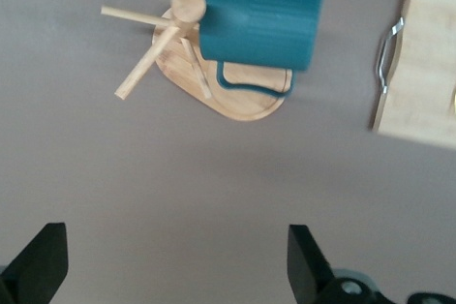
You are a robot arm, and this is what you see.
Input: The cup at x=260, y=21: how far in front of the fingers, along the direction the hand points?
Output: around 6.1 in
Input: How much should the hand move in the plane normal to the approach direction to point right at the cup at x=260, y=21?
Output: right: 2.3 in / up: 4.6 in
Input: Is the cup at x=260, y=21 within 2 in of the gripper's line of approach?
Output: no
